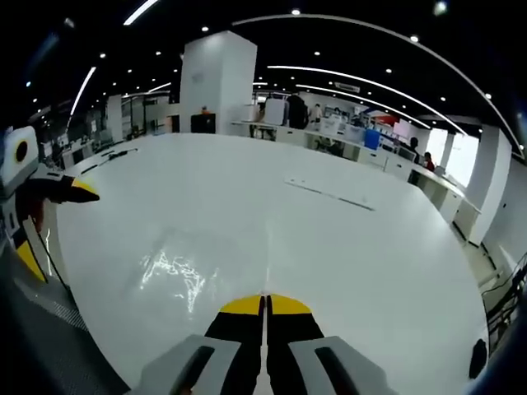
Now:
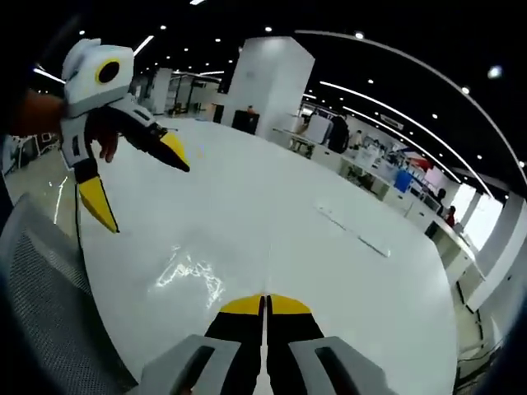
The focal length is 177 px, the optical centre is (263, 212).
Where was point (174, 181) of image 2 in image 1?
[142, 192]
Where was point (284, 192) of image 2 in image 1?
[251, 175]
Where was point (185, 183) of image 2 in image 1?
[153, 192]
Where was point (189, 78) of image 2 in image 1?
[140, 98]
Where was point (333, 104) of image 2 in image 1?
[286, 85]
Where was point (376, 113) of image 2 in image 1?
[330, 82]
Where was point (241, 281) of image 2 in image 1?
[223, 269]
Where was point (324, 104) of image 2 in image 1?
[276, 88]
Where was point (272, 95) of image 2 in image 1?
[222, 91]
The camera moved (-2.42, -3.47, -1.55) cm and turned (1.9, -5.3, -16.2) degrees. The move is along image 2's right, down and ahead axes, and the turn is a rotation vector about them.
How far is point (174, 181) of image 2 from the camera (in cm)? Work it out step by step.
Same point in image 1: (142, 192)
Lens distortion: too large to triangulate
Depth ~ 43.6 cm
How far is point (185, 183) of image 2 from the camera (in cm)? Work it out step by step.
Same point in image 1: (153, 192)
Lens distortion: too large to triangulate
Depth ~ 44.3 cm
